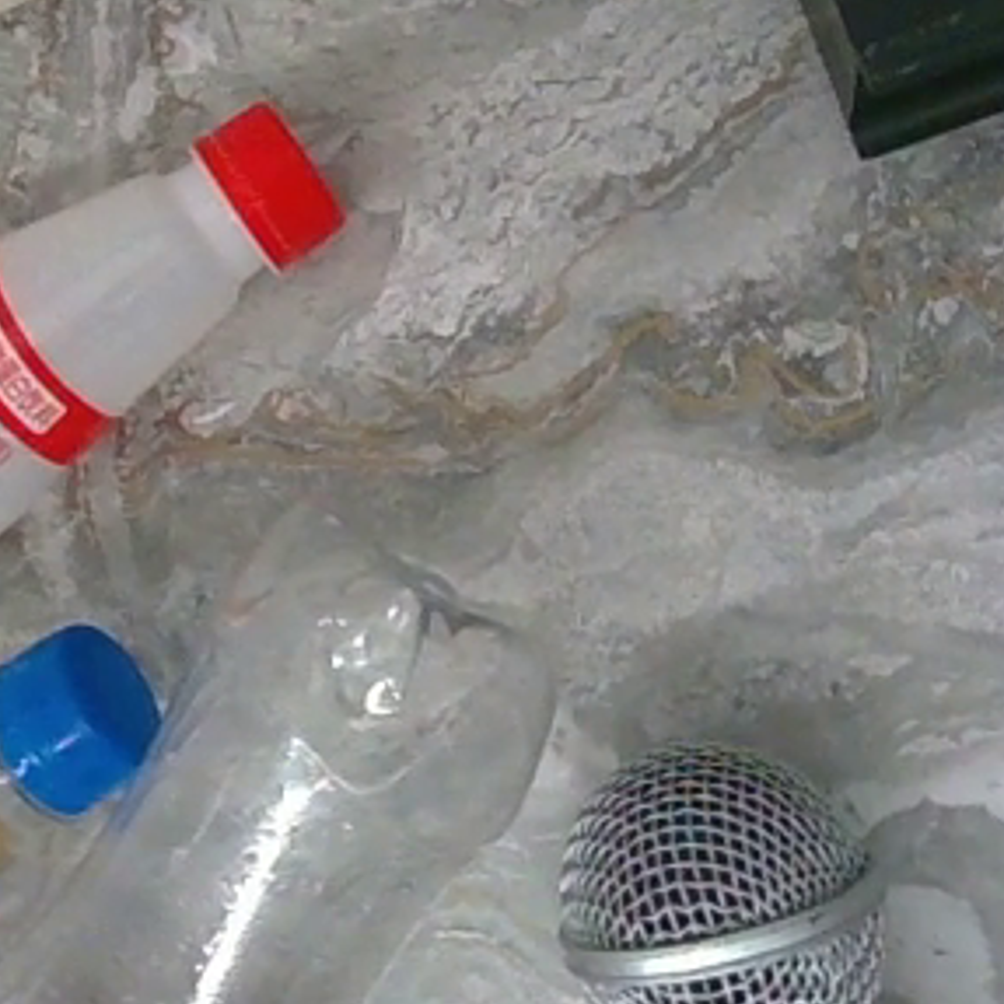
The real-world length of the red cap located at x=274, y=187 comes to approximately three centimetres.
